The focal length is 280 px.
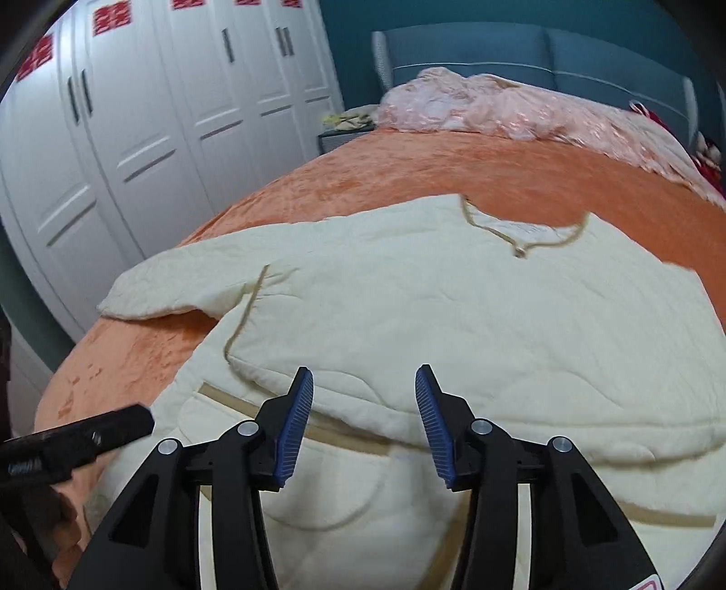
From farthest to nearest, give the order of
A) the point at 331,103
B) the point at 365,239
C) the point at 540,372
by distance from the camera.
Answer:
the point at 331,103 → the point at 365,239 → the point at 540,372

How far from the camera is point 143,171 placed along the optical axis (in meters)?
0.749

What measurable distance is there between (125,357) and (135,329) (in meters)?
0.058

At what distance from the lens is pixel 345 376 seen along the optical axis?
0.188 meters

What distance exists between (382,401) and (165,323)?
310 millimetres

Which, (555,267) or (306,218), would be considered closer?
(555,267)

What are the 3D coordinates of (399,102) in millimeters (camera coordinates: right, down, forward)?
(157, -893, 1000)

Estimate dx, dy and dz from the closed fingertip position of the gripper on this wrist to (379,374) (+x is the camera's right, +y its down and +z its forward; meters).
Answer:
(0.009, 0.009, 0.055)

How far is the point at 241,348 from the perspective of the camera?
0.720 ft

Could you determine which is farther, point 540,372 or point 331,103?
point 331,103

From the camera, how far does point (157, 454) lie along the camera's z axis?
0.188 feet

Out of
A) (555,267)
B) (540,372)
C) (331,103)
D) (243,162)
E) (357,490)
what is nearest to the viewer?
(357,490)

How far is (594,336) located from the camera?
16.0cm

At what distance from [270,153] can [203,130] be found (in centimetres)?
43.1

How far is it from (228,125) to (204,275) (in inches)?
45.54

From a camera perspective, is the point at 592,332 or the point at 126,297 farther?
the point at 126,297

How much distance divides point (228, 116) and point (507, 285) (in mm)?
1395

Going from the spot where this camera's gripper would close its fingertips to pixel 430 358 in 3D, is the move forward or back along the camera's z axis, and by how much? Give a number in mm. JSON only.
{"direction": "forward", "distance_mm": 56}

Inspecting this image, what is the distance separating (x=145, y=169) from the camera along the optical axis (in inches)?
29.65

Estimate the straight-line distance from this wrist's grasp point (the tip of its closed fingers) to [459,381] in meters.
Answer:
0.072

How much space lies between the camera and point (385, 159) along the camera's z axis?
665 mm

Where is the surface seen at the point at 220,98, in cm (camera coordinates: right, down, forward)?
(-67.0, -96.6, 91.6)

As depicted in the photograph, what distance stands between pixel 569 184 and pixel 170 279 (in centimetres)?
73.6

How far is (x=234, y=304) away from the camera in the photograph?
263 millimetres

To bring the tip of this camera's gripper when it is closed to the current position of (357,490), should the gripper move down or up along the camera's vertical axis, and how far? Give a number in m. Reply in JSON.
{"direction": "down", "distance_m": 0.062}

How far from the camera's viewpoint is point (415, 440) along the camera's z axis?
0.144m

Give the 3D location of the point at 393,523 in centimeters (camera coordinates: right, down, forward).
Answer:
(1.5, 11.0, 11.1)
